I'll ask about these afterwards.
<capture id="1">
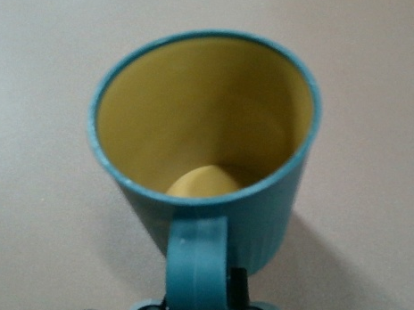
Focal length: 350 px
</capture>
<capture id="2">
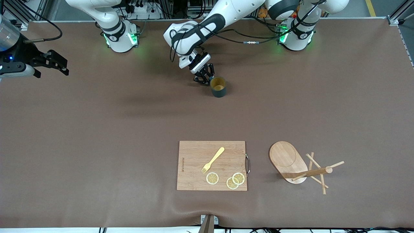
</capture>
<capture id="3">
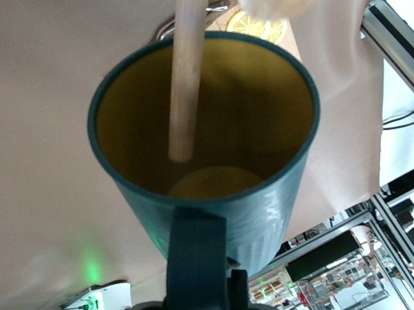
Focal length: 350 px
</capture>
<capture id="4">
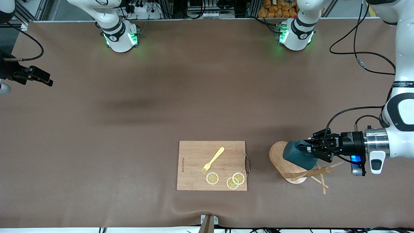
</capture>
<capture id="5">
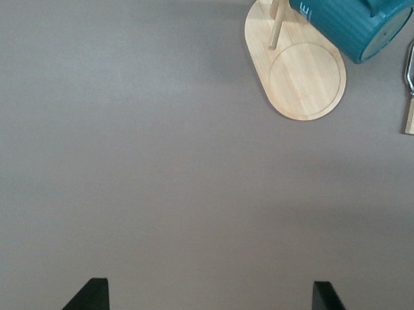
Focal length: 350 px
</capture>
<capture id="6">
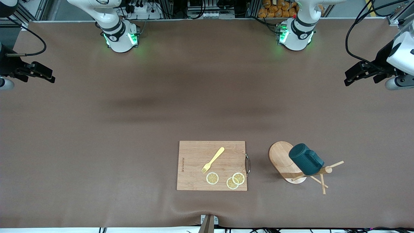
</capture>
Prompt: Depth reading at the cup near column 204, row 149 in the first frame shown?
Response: Roughly 20 cm.

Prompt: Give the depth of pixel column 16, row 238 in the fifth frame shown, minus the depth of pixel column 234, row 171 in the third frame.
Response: 46 cm.

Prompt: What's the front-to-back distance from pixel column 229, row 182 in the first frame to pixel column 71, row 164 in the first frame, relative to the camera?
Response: Roughly 6 cm.

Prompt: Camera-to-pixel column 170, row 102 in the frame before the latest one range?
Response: Roughly 61 cm.

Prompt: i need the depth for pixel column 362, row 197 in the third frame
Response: Roughly 153 cm.

